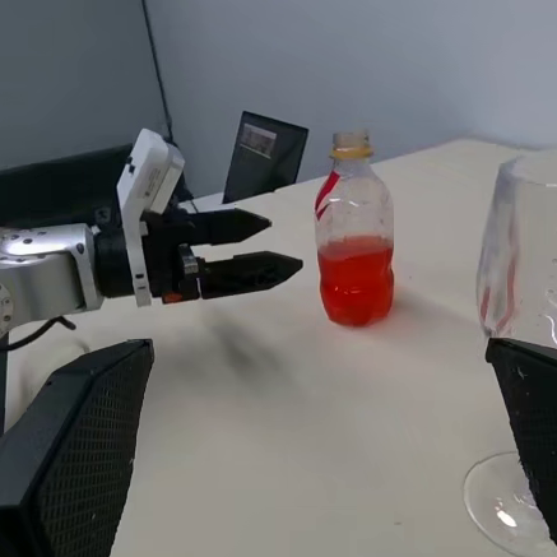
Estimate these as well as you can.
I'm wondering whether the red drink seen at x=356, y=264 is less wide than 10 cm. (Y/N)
Y.
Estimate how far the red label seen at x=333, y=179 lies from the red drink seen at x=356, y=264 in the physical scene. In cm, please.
7 cm.
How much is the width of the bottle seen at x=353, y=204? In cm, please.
6 cm.
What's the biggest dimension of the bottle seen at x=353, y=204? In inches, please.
6 in.
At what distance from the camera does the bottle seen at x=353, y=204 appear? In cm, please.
37 cm.
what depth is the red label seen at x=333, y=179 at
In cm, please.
38 cm.
